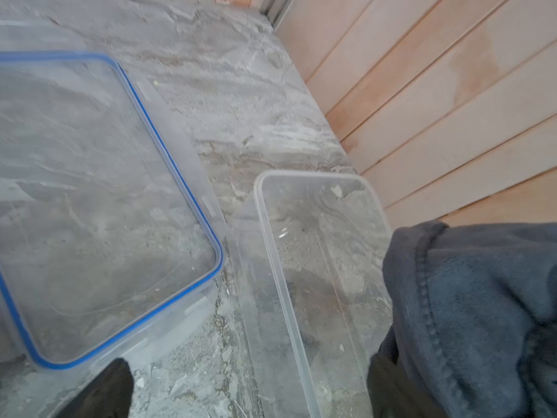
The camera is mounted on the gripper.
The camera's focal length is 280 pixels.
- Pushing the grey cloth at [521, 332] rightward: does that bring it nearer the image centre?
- No
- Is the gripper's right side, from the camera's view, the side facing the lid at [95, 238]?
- No
